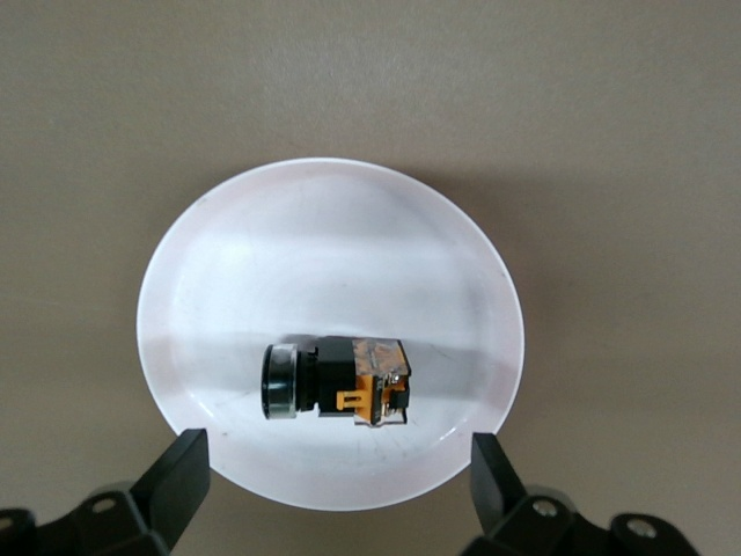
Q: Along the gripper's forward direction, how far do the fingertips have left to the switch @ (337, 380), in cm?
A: 4
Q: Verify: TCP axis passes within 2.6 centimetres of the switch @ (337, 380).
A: yes
